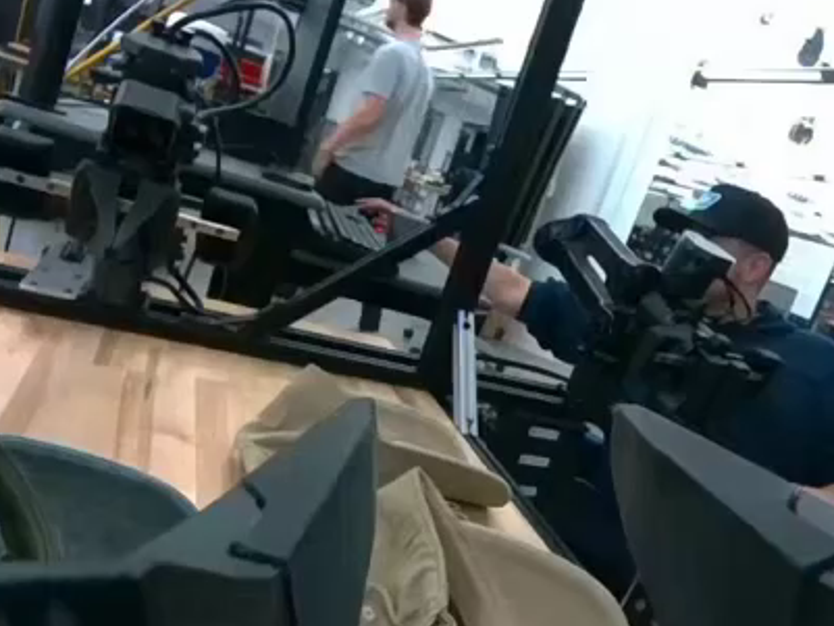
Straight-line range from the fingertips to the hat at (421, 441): 17.4 in.
